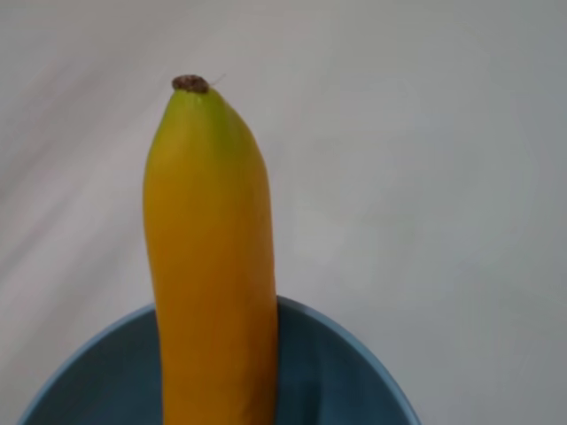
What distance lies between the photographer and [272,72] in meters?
0.41

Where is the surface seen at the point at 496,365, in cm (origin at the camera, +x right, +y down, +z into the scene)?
(9.2, 6.8, 24.2)

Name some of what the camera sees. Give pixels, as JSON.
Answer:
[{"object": "banana", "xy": [208, 266]}]

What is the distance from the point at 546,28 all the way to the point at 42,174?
0.37 meters

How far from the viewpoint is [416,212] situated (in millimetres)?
300

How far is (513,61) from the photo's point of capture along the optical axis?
348mm

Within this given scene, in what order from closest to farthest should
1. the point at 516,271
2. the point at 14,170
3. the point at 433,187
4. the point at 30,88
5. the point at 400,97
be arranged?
the point at 516,271
the point at 433,187
the point at 400,97
the point at 14,170
the point at 30,88

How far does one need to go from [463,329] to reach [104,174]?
0.27 meters

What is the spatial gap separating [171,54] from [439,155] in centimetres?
25.4

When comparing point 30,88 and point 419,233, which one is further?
point 30,88

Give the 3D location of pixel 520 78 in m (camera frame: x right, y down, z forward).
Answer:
(0.144, -0.085, 0.339)

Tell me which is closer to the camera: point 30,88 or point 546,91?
point 546,91

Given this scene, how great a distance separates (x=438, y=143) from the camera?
32.5 cm

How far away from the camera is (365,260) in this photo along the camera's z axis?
0.29m

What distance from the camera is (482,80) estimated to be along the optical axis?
346 millimetres

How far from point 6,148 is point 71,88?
0.07 meters

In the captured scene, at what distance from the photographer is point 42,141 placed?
1.409ft

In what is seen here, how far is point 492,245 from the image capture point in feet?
0.91
